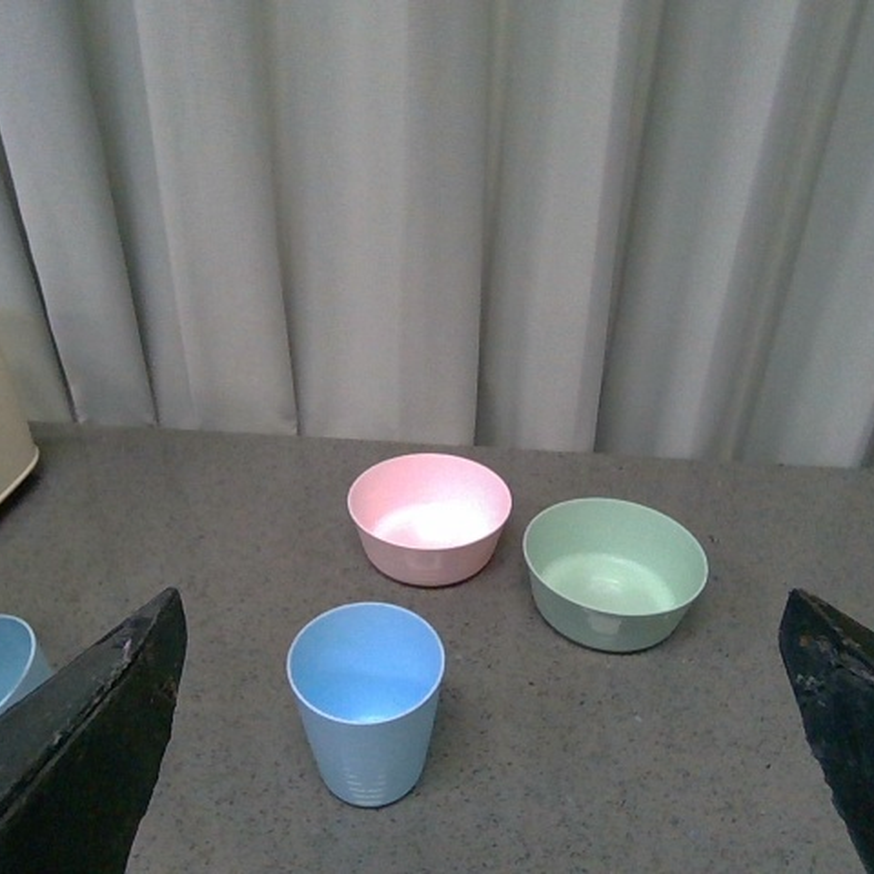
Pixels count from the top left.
Prompt: Okay, so there's the cup. Is the pink bowl located at (430,510) farther from the camera than that, or closer?
Response: farther

Prompt: quick one: in the image, would the cup go down or up to get to the pink bowl located at (430,510)?
Response: up

Prompt: The green bowl located at (616,569) is the destination. Which way should the pink bowl located at (430,510) be pushed: left or right?
Response: right

Prompt: Is the pink bowl located at (430,510) under 3in across?
Response: nope

Prompt: in this photo, which way does the cup have to slide to end up at the green bowl located at (616,569): right or left?
Response: right

